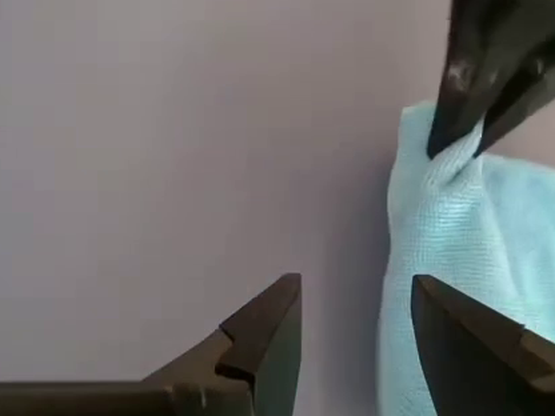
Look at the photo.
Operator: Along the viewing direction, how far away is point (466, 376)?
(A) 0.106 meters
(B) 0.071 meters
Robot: (B) 0.071 meters
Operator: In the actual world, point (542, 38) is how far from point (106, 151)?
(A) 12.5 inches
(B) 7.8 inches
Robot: (B) 7.8 inches
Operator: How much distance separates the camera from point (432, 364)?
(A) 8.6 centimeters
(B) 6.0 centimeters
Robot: (A) 8.6 centimeters
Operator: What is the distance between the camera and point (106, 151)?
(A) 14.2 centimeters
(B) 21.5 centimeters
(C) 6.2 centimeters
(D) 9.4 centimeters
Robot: (B) 21.5 centimeters
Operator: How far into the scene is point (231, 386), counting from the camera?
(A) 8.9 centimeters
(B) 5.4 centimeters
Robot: (B) 5.4 centimeters
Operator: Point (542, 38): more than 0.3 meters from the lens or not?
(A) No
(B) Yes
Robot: (A) No
